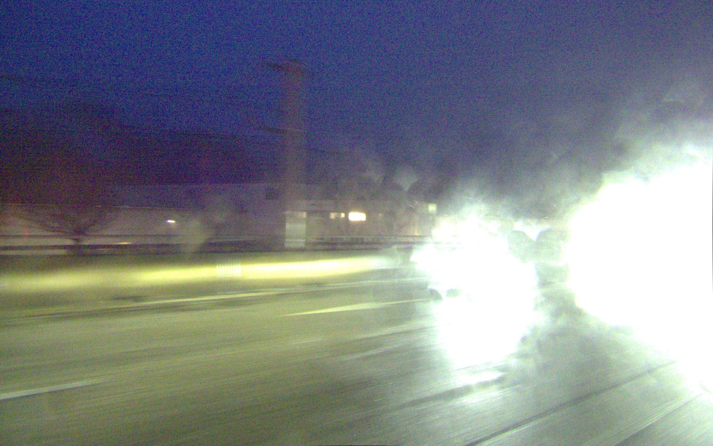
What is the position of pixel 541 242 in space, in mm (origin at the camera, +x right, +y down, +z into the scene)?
(4438, 398, 8887)

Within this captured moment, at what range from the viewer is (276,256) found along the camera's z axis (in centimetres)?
793

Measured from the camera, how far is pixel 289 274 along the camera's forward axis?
26.2 feet

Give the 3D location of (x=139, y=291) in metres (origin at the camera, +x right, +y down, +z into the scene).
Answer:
(-3.93, 1.13, 6.53)

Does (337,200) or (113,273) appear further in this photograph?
(337,200)

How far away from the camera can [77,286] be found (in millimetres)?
6109

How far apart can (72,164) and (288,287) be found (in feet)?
89.1

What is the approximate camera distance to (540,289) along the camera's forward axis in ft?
27.9

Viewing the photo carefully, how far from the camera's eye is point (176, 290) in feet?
22.3

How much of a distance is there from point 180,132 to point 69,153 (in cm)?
2215

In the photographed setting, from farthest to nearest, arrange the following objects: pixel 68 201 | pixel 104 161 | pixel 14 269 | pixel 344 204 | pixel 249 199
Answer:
pixel 249 199 → pixel 344 204 → pixel 104 161 → pixel 68 201 → pixel 14 269

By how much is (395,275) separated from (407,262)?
0.62 metres

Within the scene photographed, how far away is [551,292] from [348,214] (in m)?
52.8

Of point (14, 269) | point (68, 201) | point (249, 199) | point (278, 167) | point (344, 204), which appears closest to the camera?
point (14, 269)

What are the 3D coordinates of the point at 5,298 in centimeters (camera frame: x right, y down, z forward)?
(-541, 107, 559)

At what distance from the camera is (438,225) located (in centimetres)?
6256

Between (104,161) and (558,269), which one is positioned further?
(104,161)

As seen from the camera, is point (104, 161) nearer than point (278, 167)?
No

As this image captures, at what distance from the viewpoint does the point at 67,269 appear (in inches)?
238

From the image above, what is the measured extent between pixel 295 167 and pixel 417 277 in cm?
421

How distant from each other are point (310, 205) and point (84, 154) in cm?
3877

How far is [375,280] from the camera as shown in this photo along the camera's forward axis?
909 cm

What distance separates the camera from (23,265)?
580 centimetres
